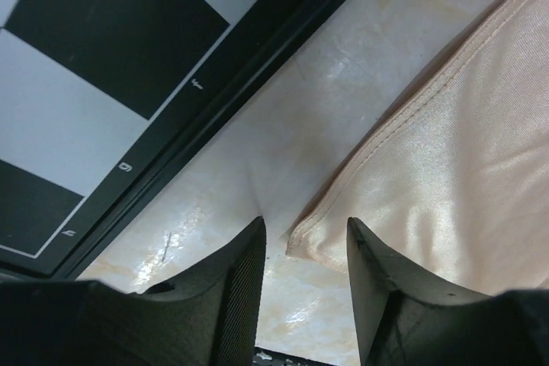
Measured only along the gripper's pointing direction, how far away from the fingertips is the cloth at pixel x=482, y=181, in mm?
26mm
Are you pointing at the cloth at pixel x=482, y=181 closely enough that the miss is under 40mm? Reply YES or NO.
NO
